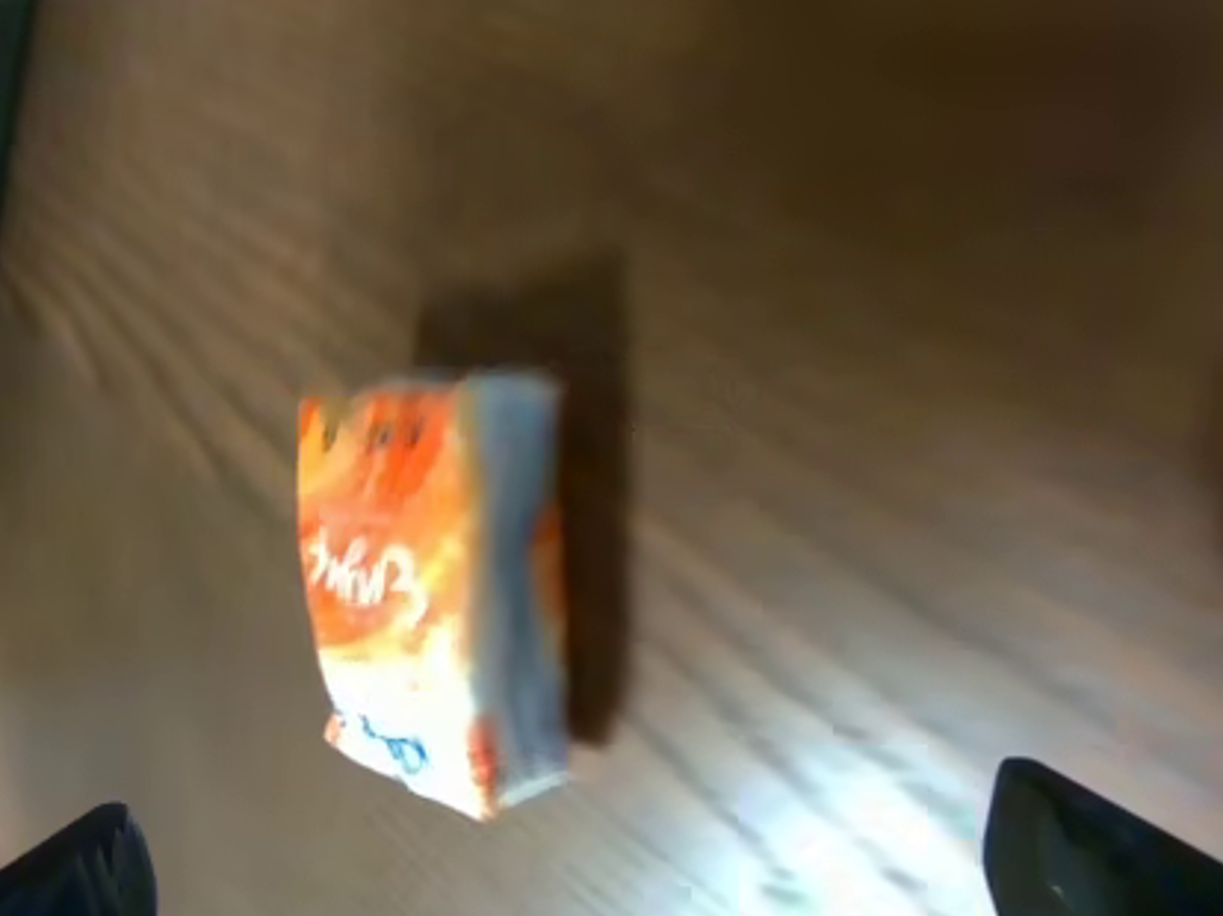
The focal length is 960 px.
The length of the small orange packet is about 0.07 meters.
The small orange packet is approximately 0.05 meters in width.
